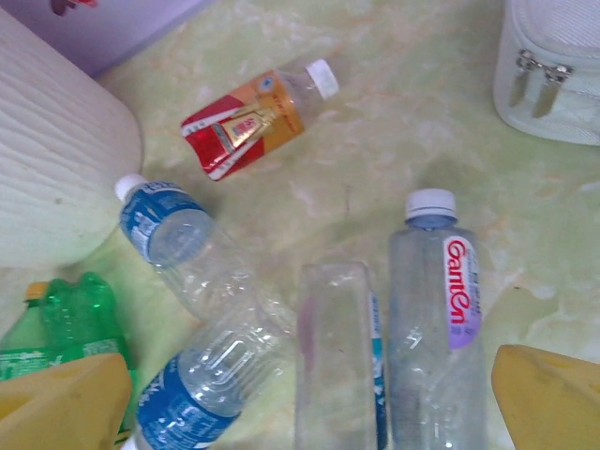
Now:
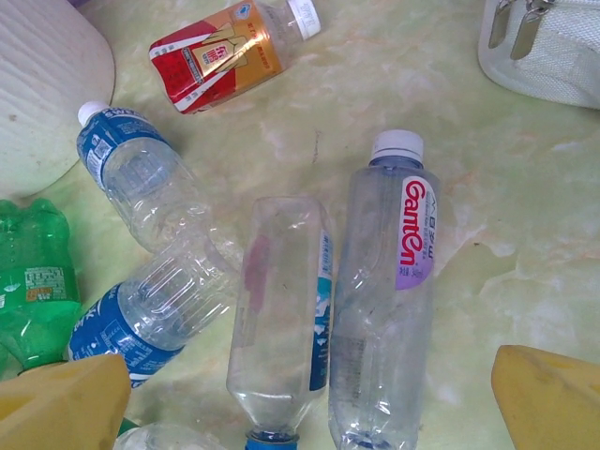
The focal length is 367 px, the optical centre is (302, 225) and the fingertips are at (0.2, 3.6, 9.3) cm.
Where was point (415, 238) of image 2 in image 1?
[462, 296]
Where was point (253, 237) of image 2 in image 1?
[304, 304]
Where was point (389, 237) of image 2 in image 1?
[437, 298]
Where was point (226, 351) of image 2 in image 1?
[284, 411]
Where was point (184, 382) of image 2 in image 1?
[244, 442]
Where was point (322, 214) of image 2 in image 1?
[366, 275]
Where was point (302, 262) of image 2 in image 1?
[354, 325]
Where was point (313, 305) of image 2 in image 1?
[370, 366]
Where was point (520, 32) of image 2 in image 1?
[541, 96]
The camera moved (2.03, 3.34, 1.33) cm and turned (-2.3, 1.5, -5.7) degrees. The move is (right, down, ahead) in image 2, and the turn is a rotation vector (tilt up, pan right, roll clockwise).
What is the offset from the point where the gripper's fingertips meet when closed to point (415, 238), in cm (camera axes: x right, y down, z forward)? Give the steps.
Match in image 1: (462, 296)
Lens distortion: small
Corrected for the turn = (462, 296) rotated by (2.3, -1.5, 5.7) degrees = (443, 295)
Shift in y = 295 - 238 = 57 px
Pixels from centre = 295 - 225 = 70 px
Depth = (focal length × move down - pixels from centre × move ahead) / shift = (367 × 3.34 - 70 × 1.33) / 57 = (1225.78 - 93.1) / 57 = 1132.68 / 57 = 19.9 cm
Right of the camera = (x - centre x) × depth / focal length = (415 - 302) × 19.9 / 367 = 6.1 cm
Down from the camera = (y - centre y) × depth / focal length = (238 - 225) × 19.9 / 367 = 0.7 cm
From the fingertips = (right, down, depth) - fingertips = (6.1, 0.7, 19.9) - (0.2, 3.6, 9.3) = (5.9, -2.9, 10.6) cm
If I closed now, would that point be between the fingertips? no
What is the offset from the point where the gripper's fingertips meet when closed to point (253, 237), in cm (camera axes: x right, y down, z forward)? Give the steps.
Match in image 1: (304, 304)
Lens distortion: small
Corrected for the turn = (304, 304) rotated by (2.3, -1.5, 5.7) degrees = (287, 288)
Shift in y = 288 - 237 = 51 px
Pixels from centre = 288 - 225 = 63 px
Depth = (focal length × move down - pixels from centre × move ahead) / shift = (367 × 3.34 - 63 × 1.33) / 51 = (1225.78 - 83.79) / 51 = 1141.99 / 51 = 22.4 cm
Right of the camera = (x - centre x) × depth / focal length = (253 - 302) × 22.4 / 367 = -3.0 cm
Down from the camera = (y - centre y) × depth / focal length = (237 - 225) × 22.4 / 367 = 0.7 cm
From the fingertips = (right, down, depth) - fingertips = (-3.0, 0.7, 22.4) - (0.2, 3.6, 9.3) = (-3.2, -2.9, 13.1) cm
If I closed now, would that point be between the fingertips? no
